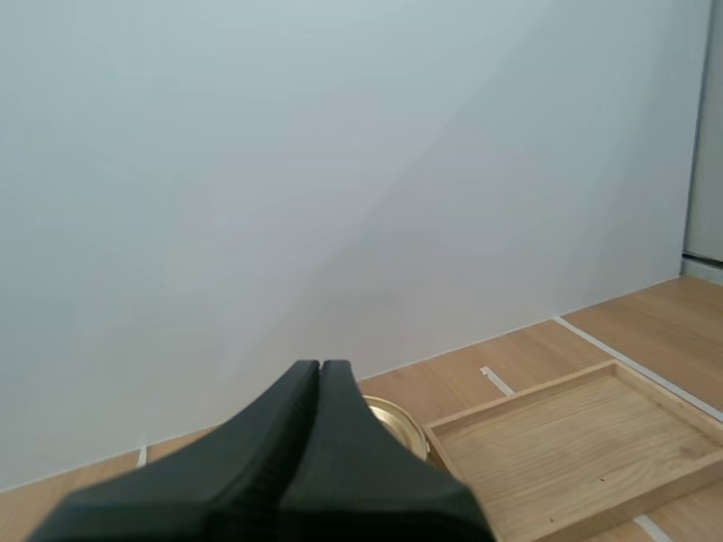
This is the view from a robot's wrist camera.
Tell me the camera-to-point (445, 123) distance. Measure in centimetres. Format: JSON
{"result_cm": 55.8}
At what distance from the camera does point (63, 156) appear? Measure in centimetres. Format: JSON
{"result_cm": 42.5}
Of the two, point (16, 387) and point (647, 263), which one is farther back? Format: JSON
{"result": "point (647, 263)"}
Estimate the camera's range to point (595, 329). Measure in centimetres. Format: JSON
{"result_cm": 57.5}
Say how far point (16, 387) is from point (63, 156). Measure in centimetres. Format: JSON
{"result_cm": 26.5}
